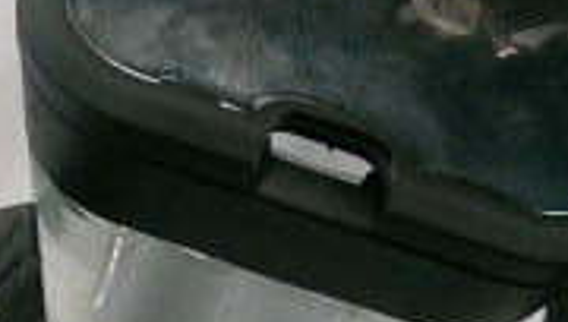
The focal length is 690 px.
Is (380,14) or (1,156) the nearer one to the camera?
(380,14)

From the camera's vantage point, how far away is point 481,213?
0.259 feet

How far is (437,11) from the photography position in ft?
0.324

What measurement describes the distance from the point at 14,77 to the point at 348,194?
129 millimetres

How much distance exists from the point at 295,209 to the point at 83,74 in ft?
0.092

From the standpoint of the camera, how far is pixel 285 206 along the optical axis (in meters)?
0.079

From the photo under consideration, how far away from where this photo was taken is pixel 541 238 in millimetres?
80

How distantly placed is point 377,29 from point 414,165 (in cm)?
2.2

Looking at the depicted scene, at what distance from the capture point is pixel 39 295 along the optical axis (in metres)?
0.086

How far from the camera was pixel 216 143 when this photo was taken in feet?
0.248

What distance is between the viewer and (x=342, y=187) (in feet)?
0.263

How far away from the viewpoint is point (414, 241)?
0.079 meters

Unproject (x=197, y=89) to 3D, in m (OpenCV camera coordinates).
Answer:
(-0.010, -0.008, 0.079)

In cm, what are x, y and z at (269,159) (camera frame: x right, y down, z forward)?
(-0.2, 0.0, 7.9)

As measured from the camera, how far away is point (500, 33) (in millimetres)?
99

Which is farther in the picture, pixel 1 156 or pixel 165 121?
pixel 1 156

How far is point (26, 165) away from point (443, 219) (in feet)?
0.384

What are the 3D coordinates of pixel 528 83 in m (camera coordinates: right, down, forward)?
(0.032, -0.010, 0.094)

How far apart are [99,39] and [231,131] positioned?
19 millimetres
